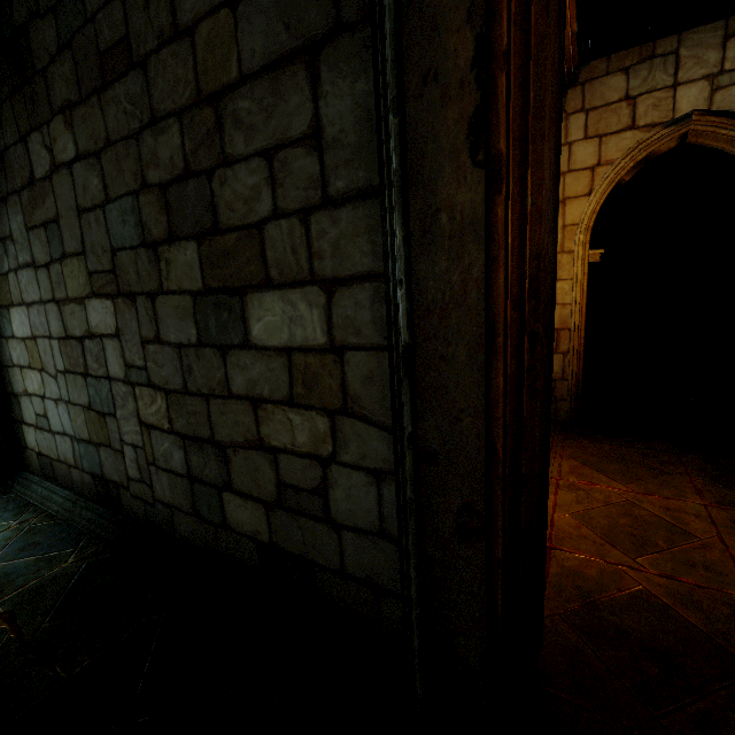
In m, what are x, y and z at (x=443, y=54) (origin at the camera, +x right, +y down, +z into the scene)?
(0.25, -1.03, 1.21)

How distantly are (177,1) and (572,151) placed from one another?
15.9 feet

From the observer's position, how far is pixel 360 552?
215cm

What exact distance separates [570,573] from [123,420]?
3.93 m

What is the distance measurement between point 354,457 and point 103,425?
2.90m

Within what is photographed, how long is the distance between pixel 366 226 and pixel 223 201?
981mm

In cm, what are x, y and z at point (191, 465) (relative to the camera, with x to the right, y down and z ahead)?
(-137, 77, 286)

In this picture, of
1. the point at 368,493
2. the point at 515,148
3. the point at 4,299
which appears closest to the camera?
the point at 515,148

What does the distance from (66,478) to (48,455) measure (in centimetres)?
41

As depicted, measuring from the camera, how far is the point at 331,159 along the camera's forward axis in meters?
1.74

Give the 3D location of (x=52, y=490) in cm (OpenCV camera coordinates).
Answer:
(-372, 146, 434)

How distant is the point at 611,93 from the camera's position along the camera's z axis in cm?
459

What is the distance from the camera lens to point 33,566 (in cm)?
326

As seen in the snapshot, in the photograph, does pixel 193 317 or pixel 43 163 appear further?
pixel 43 163

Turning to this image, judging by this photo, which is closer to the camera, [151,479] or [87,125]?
[87,125]

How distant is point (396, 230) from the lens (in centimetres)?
140

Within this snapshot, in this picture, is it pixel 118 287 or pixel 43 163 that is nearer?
pixel 118 287

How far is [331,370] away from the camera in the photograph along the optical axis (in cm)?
198

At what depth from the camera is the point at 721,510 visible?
135 inches

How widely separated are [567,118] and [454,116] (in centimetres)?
498

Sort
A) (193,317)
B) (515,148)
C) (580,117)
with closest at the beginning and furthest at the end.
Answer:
(515,148) → (193,317) → (580,117)

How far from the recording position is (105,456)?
143 inches

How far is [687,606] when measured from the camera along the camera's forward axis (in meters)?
2.46
